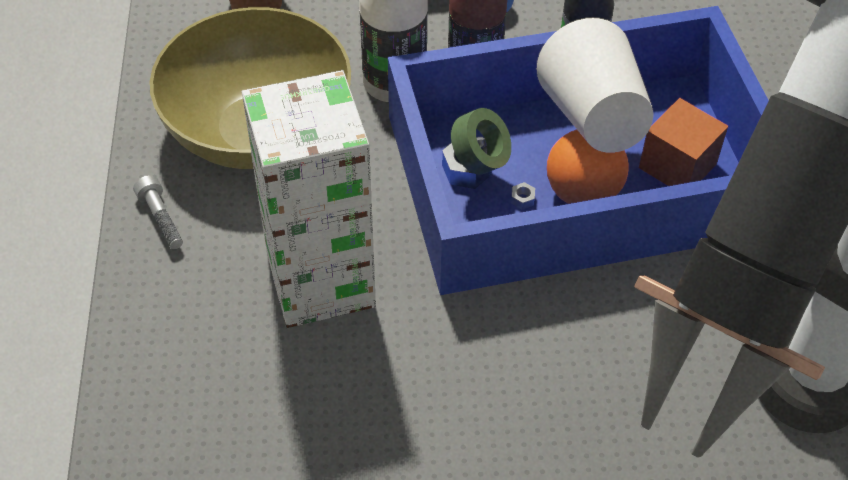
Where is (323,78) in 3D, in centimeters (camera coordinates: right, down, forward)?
(-7.1, -11.4, 88.7)

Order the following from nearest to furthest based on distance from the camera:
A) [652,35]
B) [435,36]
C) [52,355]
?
[652,35]
[435,36]
[52,355]

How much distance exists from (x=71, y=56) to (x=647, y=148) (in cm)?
163.5

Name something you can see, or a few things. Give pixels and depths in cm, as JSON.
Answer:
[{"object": "box", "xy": [313, 195], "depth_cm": 87.7}]

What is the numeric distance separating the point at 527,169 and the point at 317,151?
297 mm

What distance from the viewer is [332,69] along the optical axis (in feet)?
3.671

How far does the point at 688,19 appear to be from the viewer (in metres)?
1.106

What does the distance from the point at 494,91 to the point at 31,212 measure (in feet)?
4.311

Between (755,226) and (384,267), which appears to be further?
(384,267)

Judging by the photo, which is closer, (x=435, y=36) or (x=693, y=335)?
(x=693, y=335)

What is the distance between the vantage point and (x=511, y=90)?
1.125m

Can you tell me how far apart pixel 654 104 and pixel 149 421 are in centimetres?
52.9

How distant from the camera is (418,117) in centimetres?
103.4

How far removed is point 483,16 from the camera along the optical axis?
1.093 m

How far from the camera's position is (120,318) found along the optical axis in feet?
3.290

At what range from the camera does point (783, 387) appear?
0.929 metres

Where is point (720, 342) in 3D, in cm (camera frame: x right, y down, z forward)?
(23.4, 8.1, 99.3)

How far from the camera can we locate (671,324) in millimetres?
565
